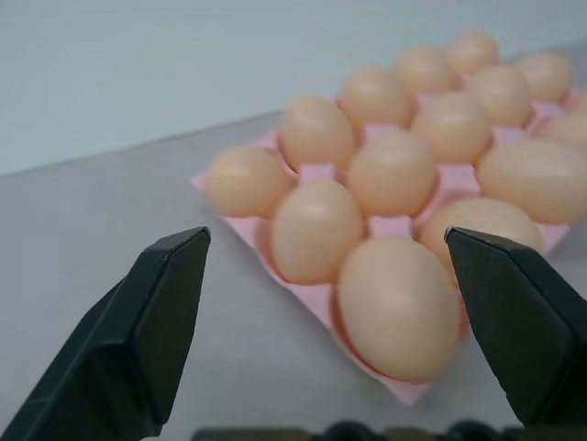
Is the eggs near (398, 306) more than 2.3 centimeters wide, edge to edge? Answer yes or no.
Yes.
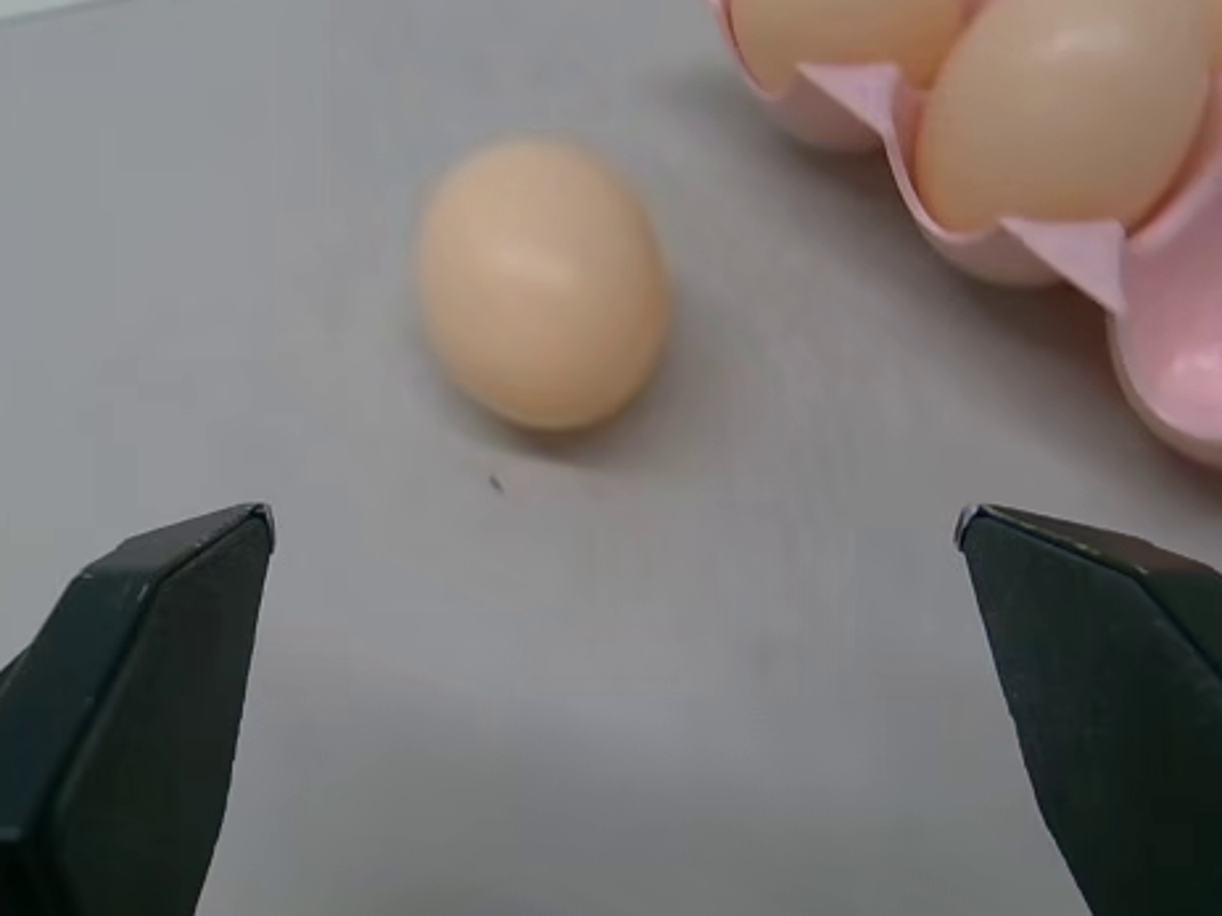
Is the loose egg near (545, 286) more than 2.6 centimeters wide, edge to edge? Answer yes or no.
Yes.
